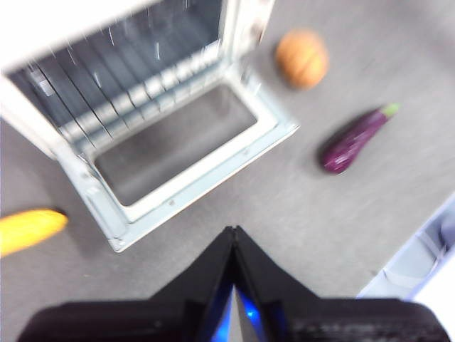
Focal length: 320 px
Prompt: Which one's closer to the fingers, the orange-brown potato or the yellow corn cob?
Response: yellow corn cob

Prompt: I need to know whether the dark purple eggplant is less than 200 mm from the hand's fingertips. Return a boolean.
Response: false

